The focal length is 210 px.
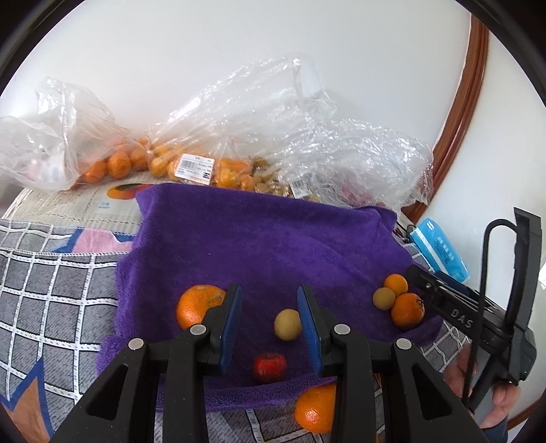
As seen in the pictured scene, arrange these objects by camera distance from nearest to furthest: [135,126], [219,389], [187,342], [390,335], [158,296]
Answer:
1. [187,342]
2. [219,389]
3. [158,296]
4. [390,335]
5. [135,126]

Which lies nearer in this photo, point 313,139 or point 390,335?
point 390,335

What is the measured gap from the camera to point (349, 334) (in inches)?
2.86

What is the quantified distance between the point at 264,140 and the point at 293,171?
0.228ft

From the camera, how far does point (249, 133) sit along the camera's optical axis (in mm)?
285

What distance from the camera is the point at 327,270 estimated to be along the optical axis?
234mm

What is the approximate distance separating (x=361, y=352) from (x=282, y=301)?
0.125 m

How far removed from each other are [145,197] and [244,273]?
13.2cm

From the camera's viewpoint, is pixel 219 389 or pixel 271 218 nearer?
pixel 219 389

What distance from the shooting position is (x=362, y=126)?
0.249 metres

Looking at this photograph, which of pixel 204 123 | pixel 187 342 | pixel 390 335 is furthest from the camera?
pixel 204 123

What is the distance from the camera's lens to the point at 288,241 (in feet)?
0.824

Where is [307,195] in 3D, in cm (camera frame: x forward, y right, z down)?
(30.7, 5.6, -6.2)

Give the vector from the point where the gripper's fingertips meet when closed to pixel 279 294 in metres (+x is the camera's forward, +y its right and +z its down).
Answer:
(0.059, 0.010, 0.018)

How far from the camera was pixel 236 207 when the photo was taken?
23.8cm

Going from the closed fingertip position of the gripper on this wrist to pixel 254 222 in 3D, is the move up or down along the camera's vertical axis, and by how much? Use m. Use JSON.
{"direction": "up", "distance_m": 0.052}

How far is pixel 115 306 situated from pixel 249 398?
11.7cm

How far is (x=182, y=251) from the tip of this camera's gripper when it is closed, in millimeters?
97

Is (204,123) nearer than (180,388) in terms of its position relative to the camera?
No

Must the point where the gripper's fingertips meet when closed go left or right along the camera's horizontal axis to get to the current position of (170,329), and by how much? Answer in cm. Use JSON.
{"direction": "left", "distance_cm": 6.7}

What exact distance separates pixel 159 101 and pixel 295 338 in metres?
0.393

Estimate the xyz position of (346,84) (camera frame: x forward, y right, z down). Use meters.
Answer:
(0.318, 0.154, -0.307)

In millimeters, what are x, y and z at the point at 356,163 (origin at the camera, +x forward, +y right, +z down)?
(293, 136, -115)

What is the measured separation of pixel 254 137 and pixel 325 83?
19.5 cm

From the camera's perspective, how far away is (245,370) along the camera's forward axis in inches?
4.93

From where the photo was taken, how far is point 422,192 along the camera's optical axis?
40.4 centimetres

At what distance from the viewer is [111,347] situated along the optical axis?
0.245ft
